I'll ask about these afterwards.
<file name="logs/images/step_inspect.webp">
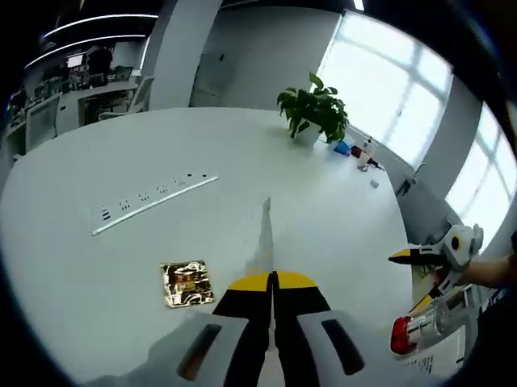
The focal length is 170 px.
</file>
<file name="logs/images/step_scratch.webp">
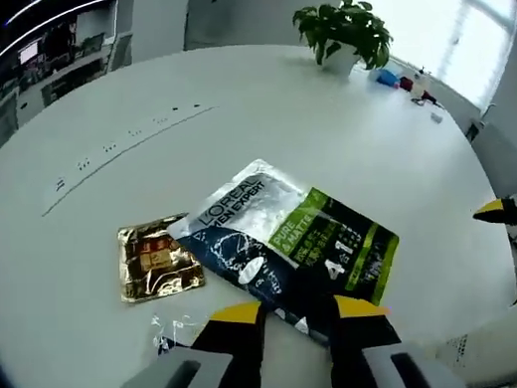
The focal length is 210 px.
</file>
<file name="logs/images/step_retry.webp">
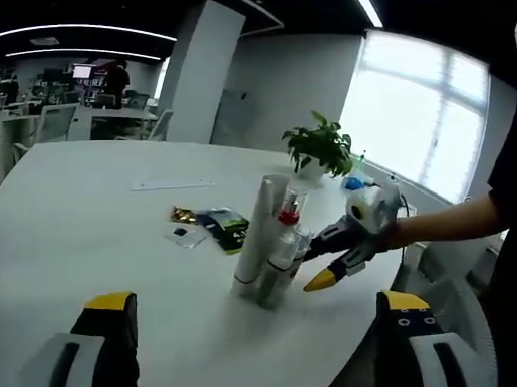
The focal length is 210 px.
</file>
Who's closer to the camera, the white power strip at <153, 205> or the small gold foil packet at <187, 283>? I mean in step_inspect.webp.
The small gold foil packet.

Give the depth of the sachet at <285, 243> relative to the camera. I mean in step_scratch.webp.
Roughly 14.8 cm.

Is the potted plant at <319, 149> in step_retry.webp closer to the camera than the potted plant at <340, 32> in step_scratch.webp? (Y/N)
N.

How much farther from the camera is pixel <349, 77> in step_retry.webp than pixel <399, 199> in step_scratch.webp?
203.5 cm.

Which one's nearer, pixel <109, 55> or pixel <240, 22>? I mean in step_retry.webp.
Pixel <240, 22>.

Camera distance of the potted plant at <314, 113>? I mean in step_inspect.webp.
Roughly 69.0 cm.

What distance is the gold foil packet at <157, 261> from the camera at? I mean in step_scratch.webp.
Roughly 13.1 cm.

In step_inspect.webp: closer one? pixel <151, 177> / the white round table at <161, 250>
The white round table at <161, 250>.

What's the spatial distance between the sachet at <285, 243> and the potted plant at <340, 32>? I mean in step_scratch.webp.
Roughly 72.8 cm.

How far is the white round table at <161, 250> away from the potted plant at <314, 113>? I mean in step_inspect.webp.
Roughly 76.0 cm.

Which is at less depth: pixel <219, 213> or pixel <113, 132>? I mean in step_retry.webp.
Pixel <219, 213>.

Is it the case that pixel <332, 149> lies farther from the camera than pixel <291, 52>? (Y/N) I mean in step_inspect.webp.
N.

